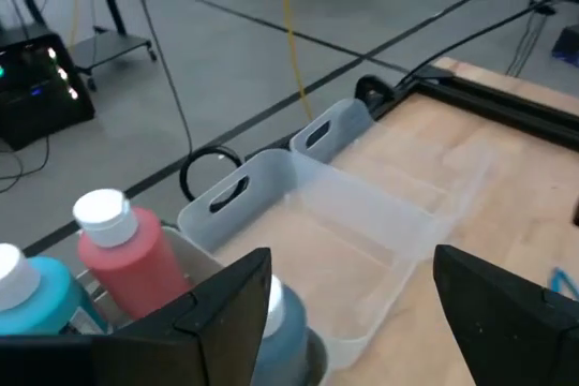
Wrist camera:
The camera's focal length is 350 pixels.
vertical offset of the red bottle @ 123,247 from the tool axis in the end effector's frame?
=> Down 0.046 meters
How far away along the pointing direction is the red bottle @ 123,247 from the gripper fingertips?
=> 0.091 meters
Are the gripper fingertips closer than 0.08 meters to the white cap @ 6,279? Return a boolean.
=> False
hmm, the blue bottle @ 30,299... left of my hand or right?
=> Left
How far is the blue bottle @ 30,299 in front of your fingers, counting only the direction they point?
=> 0.058 meters
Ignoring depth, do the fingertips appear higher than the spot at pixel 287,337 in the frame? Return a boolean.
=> True
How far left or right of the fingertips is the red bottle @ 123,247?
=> Left 0.129 meters
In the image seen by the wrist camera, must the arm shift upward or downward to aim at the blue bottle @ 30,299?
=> Down
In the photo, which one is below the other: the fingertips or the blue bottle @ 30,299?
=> The blue bottle @ 30,299
